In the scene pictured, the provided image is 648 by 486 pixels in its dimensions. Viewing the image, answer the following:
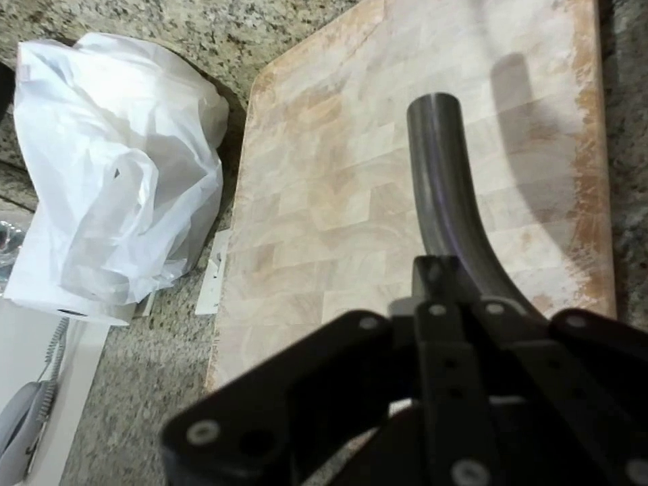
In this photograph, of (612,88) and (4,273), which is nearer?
(612,88)

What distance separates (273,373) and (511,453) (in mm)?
47

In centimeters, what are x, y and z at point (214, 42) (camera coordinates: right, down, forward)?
(-11.8, -21.8, 54.7)

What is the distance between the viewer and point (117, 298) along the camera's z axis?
641 mm

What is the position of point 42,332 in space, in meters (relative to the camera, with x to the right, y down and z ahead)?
(-0.648, 0.207, 1.184)

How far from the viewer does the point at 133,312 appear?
0.794m

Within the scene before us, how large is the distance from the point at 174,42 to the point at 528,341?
0.557 metres

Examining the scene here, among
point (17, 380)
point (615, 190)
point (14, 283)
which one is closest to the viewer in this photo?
point (615, 190)

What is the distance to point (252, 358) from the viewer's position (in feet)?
1.433

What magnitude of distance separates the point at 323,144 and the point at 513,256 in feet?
0.723

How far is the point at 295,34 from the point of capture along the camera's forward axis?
1.673 feet

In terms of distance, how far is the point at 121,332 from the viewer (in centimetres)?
80.7

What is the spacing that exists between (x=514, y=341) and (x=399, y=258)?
22.6 centimetres

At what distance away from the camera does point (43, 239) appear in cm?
69.1

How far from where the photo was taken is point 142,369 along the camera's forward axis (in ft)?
2.296

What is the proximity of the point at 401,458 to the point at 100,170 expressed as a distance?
53.2cm

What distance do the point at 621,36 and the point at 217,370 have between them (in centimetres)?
42.3

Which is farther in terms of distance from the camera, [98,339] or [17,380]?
[17,380]

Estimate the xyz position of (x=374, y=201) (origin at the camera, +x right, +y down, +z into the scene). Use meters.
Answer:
(0.038, -0.031, 0.367)

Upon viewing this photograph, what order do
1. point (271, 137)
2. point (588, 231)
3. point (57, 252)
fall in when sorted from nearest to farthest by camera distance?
1. point (588, 231)
2. point (271, 137)
3. point (57, 252)

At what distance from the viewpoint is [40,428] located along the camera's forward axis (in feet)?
3.256

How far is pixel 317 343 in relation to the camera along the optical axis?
0.112 m

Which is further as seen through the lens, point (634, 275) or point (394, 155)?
point (394, 155)
